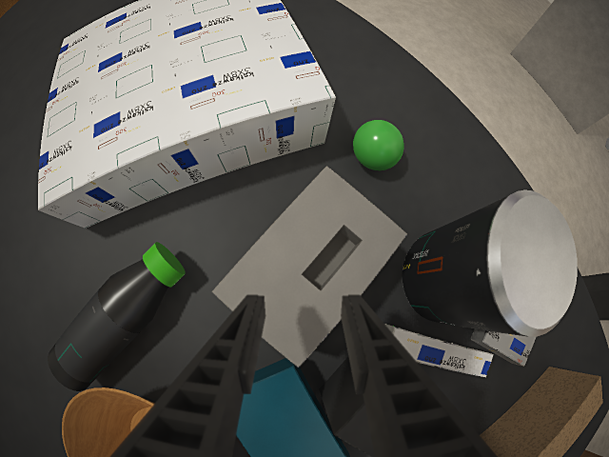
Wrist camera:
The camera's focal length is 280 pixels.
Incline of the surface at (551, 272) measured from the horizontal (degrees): 0 deg
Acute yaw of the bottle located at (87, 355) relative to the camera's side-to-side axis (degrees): 44 deg
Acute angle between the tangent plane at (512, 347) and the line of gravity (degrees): 90 deg
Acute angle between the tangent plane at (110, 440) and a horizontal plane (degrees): 60 deg
